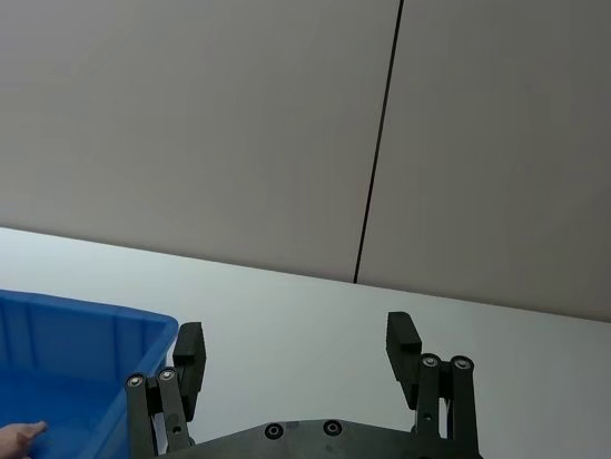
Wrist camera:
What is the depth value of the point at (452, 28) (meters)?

Estimated at 0.471 m.

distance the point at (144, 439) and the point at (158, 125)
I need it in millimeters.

Close to 496 mm.

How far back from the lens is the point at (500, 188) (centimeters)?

I'd say 52.3 cm.

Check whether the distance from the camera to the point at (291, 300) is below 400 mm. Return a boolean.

false

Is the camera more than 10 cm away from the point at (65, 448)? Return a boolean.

true

